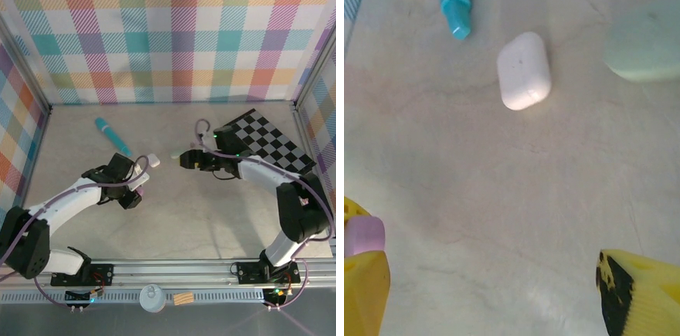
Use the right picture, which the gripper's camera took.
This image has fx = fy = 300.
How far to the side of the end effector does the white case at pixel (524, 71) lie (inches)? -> Right: 1.0 in
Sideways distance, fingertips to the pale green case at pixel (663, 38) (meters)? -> Right: 0.091 m
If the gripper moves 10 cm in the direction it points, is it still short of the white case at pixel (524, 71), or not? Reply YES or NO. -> YES
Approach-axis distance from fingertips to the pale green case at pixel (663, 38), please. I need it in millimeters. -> Roughly 102 mm
